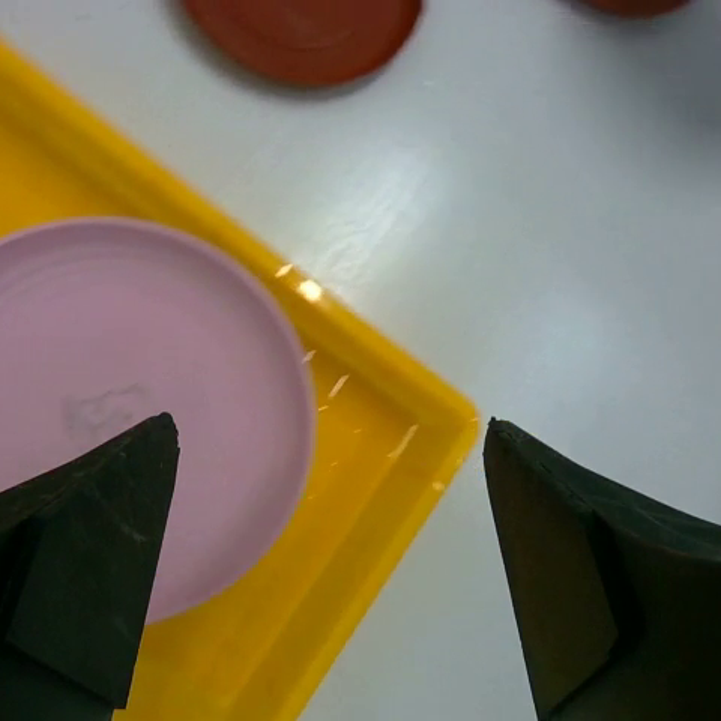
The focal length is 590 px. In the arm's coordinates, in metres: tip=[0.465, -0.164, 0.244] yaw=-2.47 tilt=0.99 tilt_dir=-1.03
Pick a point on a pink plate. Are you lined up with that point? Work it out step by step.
Pink plate: at (86, 326)
Going straight down, the gripper lands at: (286, 430)
Gap right in the picture ~ -0.101 m
Gap up in the picture ~ 0.053 m
Picture right, in the arm's axes = (cos(yaw), sin(yaw)) = (cos(-2.47), sin(-2.47)) = (-0.783, -0.622)
Picture up, in the arm's axes = (-sin(yaw), cos(yaw)) = (0.622, -0.783)
Move = gap right * picture right + gap up * picture up = -0.101 * (-0.783, -0.622) + 0.053 * (0.622, -0.783) = (0.112, 0.021) m
Goal = tip + move = (0.465, -0.164) + (0.112, 0.021) = (0.577, -0.143) m
Distance to move = sqrt(0.112**2 + 0.021**2) = 0.114 m
Lined up (within 0.02 m)? 0.114 >= 0.02, so no
